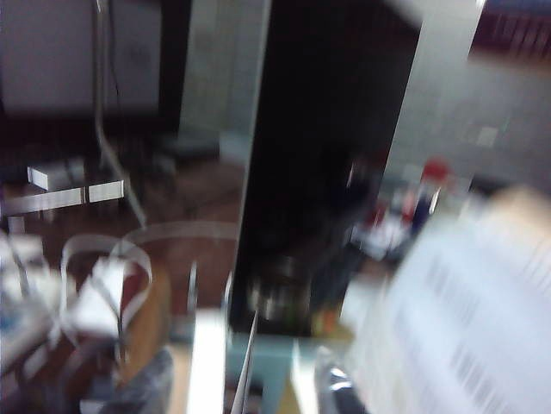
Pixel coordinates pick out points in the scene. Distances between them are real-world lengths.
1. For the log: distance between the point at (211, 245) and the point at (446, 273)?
26.0 in
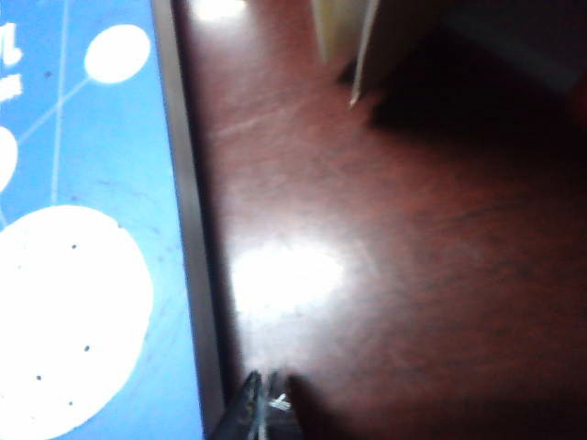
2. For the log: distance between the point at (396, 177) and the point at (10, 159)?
4.6 in
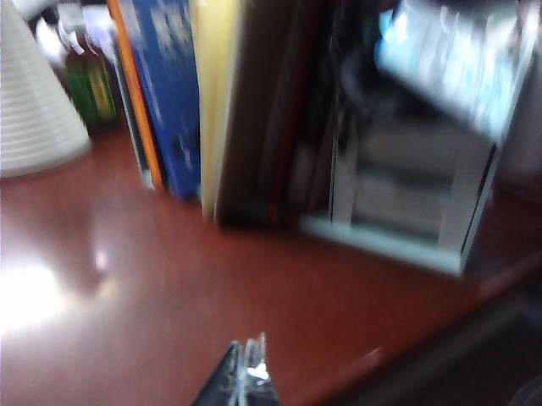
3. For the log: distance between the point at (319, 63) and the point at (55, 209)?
12.6 in
